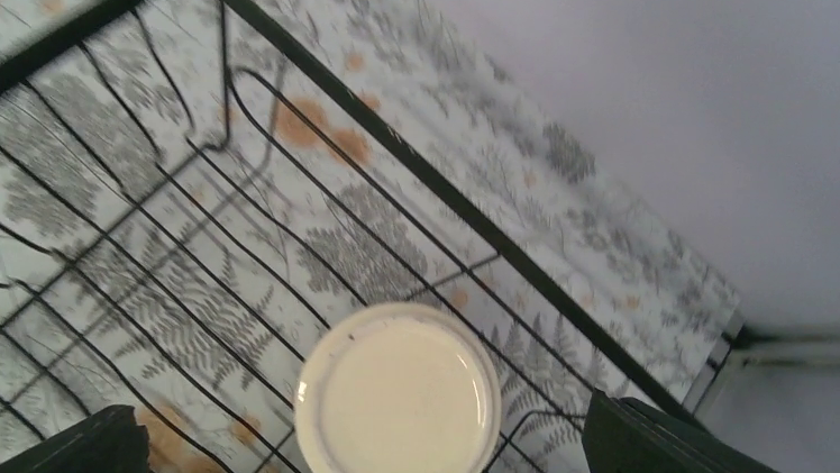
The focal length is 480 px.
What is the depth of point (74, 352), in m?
0.30
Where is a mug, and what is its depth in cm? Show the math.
Pixel: (398, 407)
Edges: (295, 396), (499, 423)
Apparent size = sqrt((499 - 295)**2 + (423 - 396)**2) = 206 px
Physical size ~ 10.0 cm
Distance from the camera = focal length * physical size / apparent size = 480 * 10.0 / 206 = 23.3 cm
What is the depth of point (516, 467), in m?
0.35
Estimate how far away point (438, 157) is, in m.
0.38
